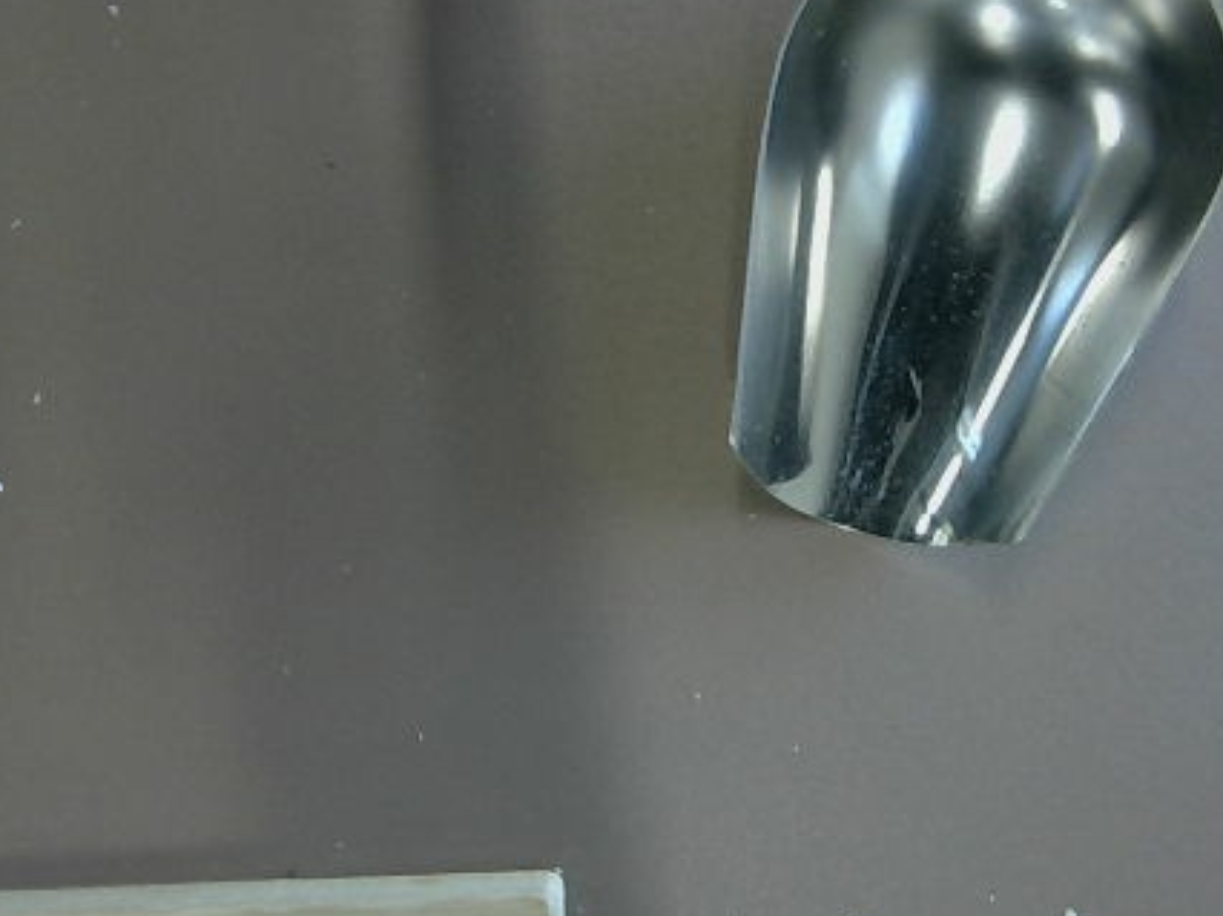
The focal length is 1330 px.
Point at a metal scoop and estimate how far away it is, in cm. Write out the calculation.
Position in the image: (1003, 116)
Edges: (800, 13), (1218, 174)
Size in the image = √((1218 − 800)² + (174 − 13)²) = 448 px
Physical size ≈ 9.4 cm
Distance from the camera = focal length × physical size ÷ size in the image = 1330 × 9.4 ÷ 448 = 27.9 cm
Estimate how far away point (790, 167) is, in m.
0.288
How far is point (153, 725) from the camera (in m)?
0.323
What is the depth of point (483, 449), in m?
0.322
